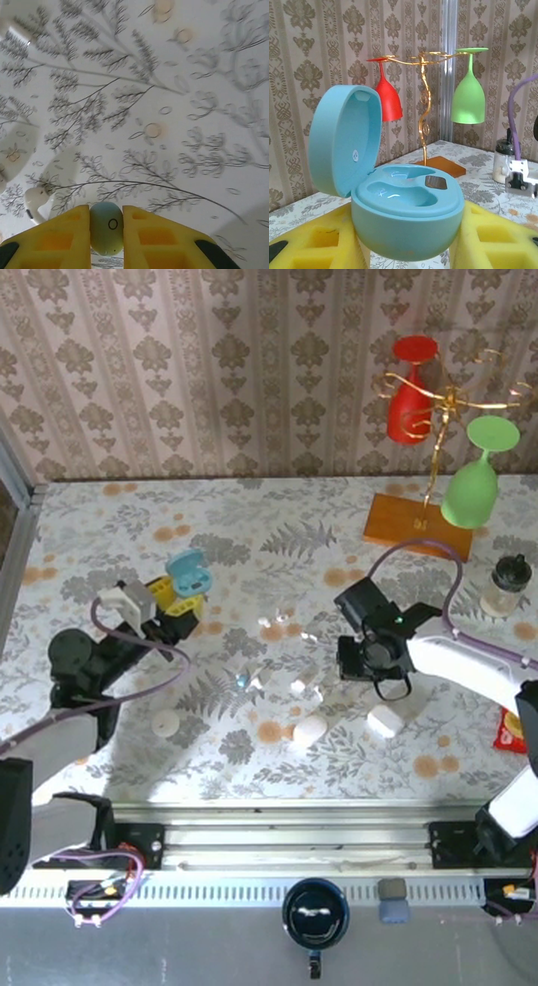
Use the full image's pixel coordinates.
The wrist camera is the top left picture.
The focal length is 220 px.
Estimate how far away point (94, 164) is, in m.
0.141
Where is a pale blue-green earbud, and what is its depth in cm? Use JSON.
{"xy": [107, 231], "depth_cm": 8.3}
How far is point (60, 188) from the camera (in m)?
0.149
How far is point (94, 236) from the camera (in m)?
0.084
